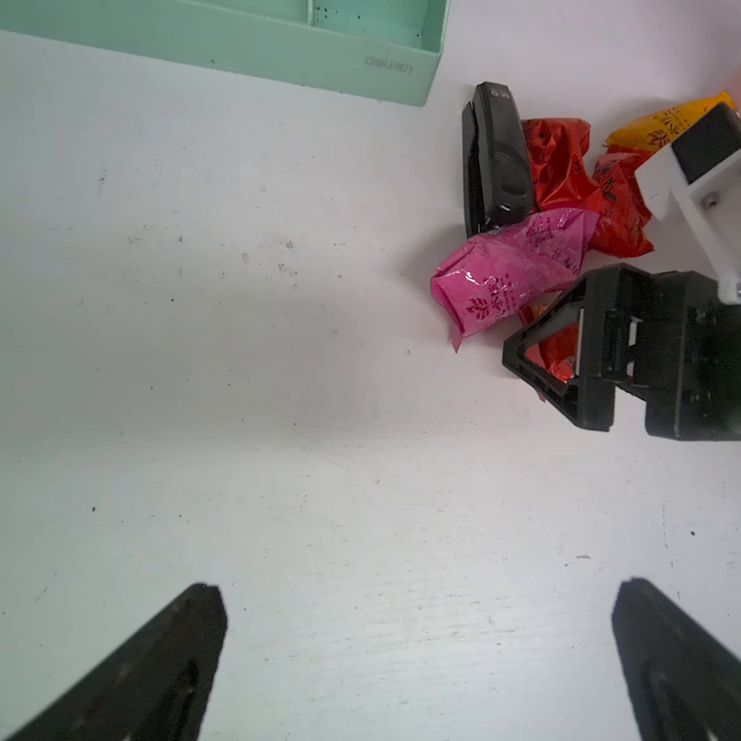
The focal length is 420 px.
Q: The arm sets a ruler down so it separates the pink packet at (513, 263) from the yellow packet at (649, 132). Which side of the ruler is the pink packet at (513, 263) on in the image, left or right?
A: left
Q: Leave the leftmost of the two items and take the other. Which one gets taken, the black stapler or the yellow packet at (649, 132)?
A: the yellow packet
